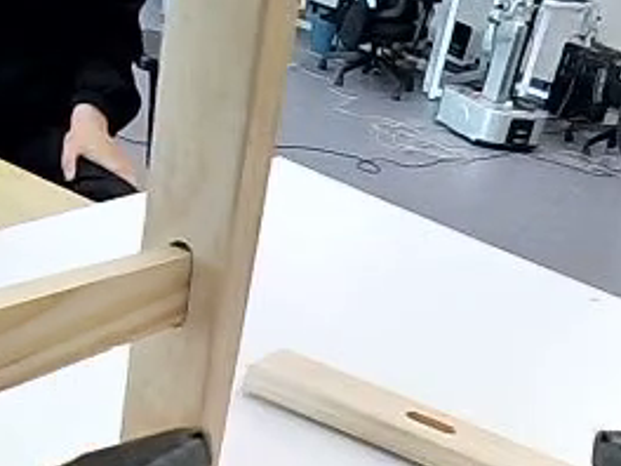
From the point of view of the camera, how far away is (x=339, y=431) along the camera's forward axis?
38.3 centimetres

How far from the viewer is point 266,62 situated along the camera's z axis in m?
0.194

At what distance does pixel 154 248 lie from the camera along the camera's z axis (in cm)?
22.4

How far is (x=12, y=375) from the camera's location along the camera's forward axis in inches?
6.86

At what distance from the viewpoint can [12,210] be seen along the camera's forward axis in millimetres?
621

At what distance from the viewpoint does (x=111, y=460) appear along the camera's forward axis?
79 mm

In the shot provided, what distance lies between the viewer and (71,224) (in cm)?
59.1

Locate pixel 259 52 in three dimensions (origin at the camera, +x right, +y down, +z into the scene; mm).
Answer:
(-12, -43, 192)

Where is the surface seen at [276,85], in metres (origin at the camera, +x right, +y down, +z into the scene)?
(-0.008, -0.037, 0.199)

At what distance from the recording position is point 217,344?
0.224 meters

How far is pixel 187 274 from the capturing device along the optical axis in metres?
0.220
